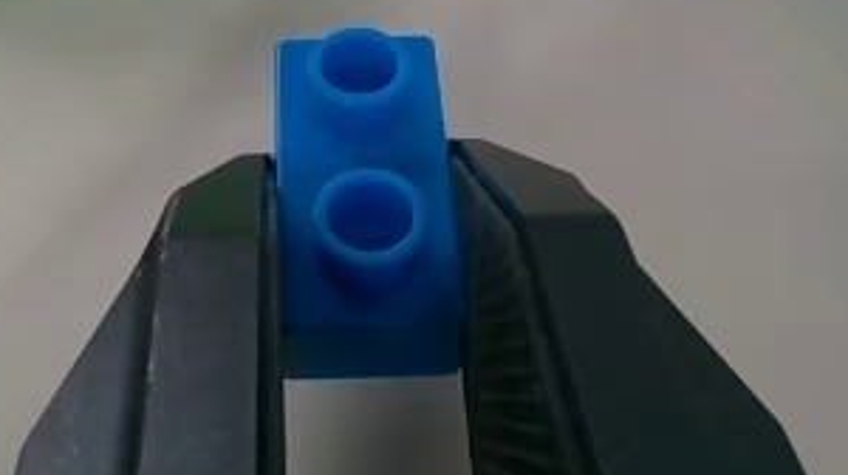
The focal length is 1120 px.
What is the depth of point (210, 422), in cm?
6.4
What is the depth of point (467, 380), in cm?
8.7
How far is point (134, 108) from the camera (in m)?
0.131
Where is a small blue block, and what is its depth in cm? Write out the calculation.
Position in the image: (368, 236)
Opposite edges: (360, 28), (377, 373)
Span in pixels = sqrt((377 - 360)^2 + (373 - 28)^2) = 345 px
Physical span ≈ 3.1 cm
Distance = focal length * physical span / span in pixels = 1120 * 3.1 / 345 = 10.1 cm
